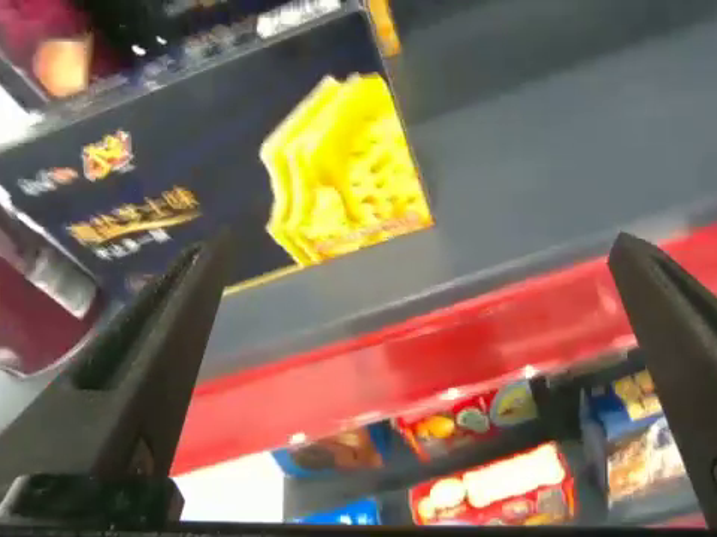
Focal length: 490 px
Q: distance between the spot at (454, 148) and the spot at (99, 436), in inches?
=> about 9 inches
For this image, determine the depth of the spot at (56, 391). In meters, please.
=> about 0.08 meters
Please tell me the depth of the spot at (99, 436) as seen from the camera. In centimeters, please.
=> about 7 centimeters
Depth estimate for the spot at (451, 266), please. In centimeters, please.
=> about 21 centimeters
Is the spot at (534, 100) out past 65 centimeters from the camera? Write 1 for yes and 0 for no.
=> 0
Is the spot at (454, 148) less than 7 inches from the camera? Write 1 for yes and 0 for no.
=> 0
